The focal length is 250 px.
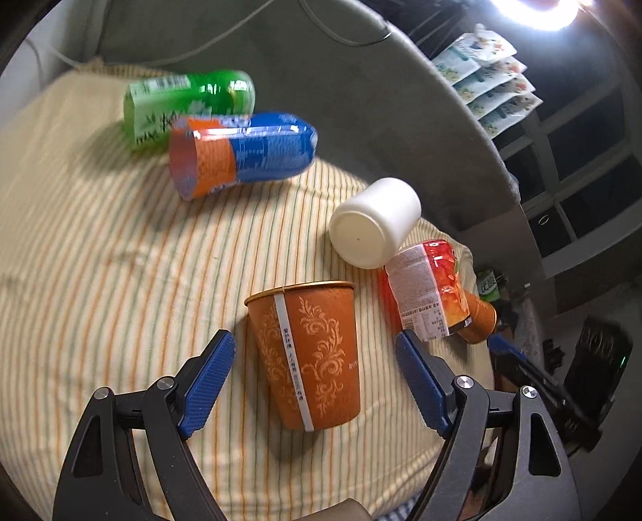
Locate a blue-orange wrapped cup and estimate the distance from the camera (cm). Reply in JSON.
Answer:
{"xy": [241, 154], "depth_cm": 15.8}

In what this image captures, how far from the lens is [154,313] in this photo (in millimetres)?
133

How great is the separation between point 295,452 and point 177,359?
109 millimetres

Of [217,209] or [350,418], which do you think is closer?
[350,418]

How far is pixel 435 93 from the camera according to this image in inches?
10.11

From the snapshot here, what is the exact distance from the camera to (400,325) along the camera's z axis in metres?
0.270

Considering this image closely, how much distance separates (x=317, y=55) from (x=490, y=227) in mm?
560

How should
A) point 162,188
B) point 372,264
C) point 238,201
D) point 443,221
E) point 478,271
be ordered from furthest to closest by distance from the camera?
point 478,271 → point 443,221 → point 372,264 → point 238,201 → point 162,188

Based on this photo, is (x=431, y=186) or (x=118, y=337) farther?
(x=431, y=186)

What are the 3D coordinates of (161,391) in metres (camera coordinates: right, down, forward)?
(-0.053, 0.043, 0.065)

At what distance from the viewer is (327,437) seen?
164 millimetres

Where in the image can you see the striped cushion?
(100, 261)

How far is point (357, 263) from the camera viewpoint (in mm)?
242

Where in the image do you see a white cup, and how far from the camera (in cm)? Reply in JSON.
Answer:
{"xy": [375, 223], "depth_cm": 20.5}

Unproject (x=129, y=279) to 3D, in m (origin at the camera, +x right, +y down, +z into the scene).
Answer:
(-0.124, 0.009, 0.129)

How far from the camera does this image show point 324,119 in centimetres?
31.2

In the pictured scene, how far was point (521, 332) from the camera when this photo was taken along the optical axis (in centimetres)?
87.5

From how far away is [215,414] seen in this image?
0.425ft

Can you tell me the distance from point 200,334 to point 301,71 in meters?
0.315
